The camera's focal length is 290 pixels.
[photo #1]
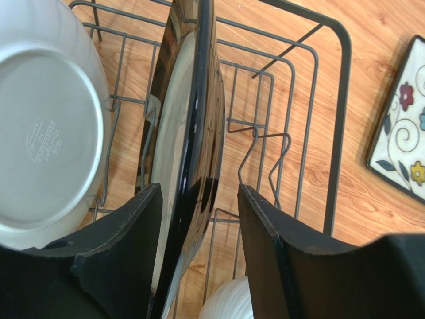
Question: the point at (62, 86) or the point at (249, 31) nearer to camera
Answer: The point at (62, 86)

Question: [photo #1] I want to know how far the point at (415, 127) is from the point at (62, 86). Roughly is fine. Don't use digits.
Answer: Forty-six centimetres

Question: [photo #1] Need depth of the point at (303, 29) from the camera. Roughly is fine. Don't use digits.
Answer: Thirty-seven centimetres

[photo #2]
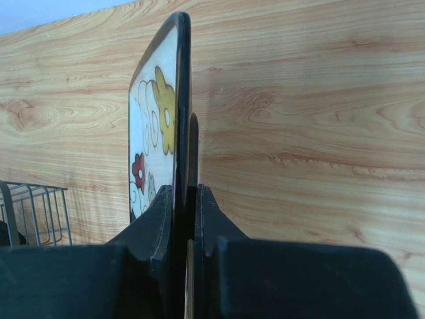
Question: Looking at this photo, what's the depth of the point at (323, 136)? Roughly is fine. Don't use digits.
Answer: Twenty-nine centimetres

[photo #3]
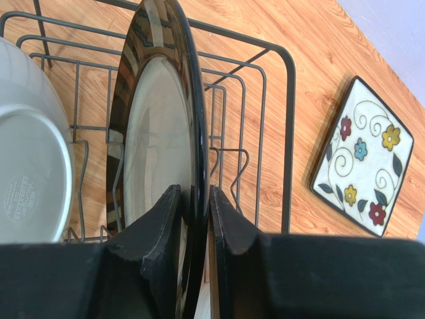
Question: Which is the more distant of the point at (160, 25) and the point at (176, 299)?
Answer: The point at (160, 25)

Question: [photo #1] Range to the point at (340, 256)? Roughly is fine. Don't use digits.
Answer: Four centimetres

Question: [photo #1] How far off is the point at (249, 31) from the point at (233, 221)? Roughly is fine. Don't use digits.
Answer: Twenty-three centimetres

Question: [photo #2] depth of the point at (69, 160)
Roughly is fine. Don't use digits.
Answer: Forty-three centimetres

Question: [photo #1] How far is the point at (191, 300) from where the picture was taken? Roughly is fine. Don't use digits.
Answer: Thirty-two centimetres

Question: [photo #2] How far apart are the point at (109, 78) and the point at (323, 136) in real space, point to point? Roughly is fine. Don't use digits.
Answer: Twenty-nine centimetres

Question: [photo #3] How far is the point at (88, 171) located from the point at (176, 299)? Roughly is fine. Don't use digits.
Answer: Twenty-two centimetres

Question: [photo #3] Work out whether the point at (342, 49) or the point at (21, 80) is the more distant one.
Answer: The point at (342, 49)

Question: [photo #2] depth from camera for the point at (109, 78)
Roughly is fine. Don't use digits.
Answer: Thirty-nine centimetres

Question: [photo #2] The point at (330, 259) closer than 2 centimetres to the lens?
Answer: No

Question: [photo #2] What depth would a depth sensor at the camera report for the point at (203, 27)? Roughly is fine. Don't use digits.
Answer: Thirty-three centimetres

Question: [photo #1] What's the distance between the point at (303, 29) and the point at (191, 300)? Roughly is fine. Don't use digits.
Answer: Thirty-six centimetres

